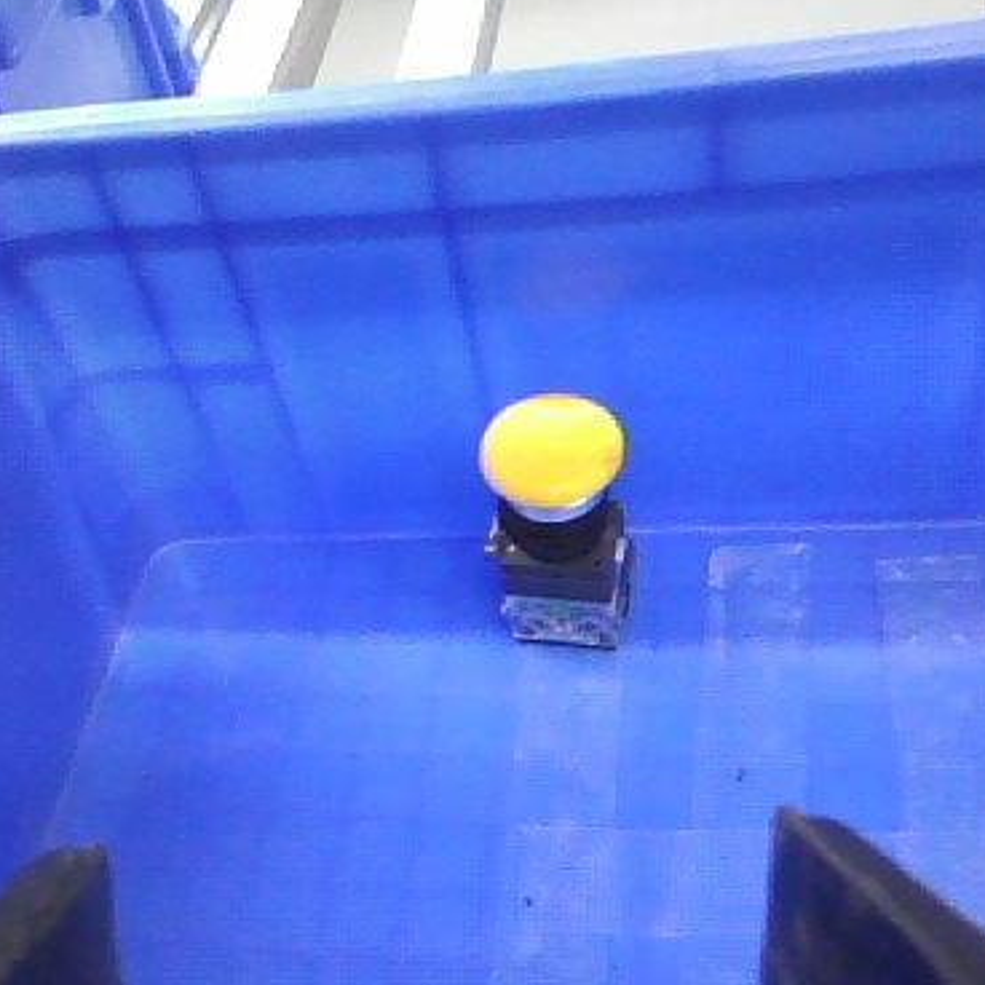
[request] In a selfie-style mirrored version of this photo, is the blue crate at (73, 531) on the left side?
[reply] no
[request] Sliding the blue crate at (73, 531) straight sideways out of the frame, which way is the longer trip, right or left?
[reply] right
